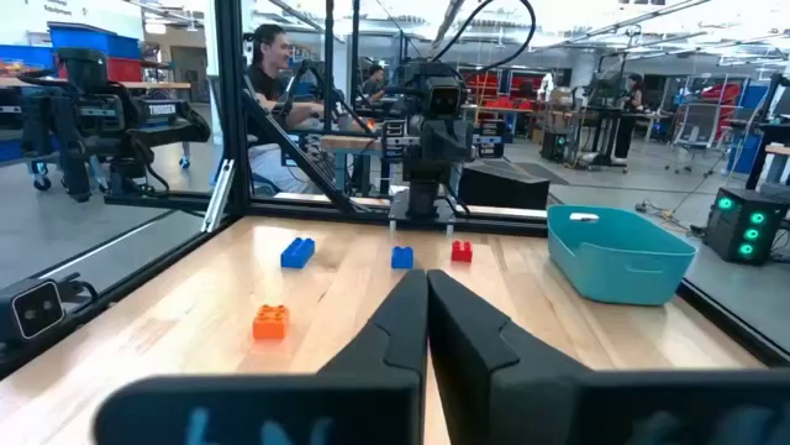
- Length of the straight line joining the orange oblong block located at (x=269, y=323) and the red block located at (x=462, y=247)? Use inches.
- 13.1 in.
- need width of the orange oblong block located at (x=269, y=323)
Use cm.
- 3.5 cm.
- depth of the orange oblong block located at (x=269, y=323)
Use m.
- 0.413 m.
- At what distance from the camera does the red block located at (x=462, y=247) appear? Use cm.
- 63.7 cm.
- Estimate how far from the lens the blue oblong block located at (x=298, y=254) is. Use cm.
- 58.4 cm.
